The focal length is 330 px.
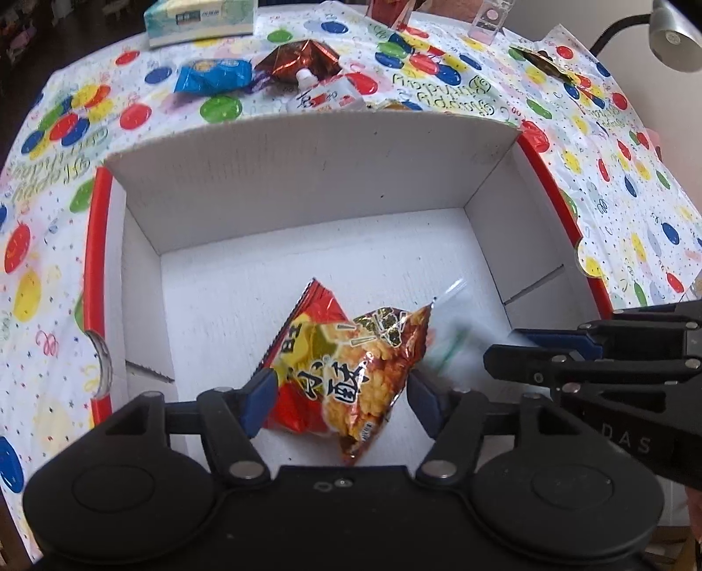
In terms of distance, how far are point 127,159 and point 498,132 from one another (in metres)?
0.238

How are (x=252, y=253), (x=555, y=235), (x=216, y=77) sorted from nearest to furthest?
1. (x=555, y=235)
2. (x=252, y=253)
3. (x=216, y=77)

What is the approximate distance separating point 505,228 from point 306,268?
16.4cm

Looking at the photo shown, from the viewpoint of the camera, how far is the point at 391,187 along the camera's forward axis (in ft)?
0.773

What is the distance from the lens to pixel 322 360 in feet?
0.517

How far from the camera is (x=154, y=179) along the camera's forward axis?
0.156 m

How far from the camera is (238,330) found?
218mm

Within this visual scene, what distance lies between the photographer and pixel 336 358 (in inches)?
6.08

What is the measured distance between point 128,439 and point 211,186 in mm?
161

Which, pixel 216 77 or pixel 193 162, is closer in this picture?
pixel 193 162

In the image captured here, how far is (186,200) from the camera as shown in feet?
0.597

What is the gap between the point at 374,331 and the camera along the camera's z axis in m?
0.164

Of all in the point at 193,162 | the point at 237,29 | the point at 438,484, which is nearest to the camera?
the point at 438,484

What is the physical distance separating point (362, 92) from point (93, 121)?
326mm

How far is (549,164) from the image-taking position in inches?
13.54

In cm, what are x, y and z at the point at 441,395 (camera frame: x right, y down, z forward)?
(3.4, 3.5, 10.9)

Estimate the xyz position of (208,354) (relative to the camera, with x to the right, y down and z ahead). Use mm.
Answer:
(-94, 38, 209)

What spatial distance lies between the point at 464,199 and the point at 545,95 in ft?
1.367

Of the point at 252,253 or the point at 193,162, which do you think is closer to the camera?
the point at 193,162

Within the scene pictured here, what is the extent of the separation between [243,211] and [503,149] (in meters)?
0.199

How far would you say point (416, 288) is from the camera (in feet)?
0.829

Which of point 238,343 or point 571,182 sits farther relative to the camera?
point 571,182

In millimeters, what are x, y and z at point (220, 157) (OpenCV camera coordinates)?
(-70, -79, 161)
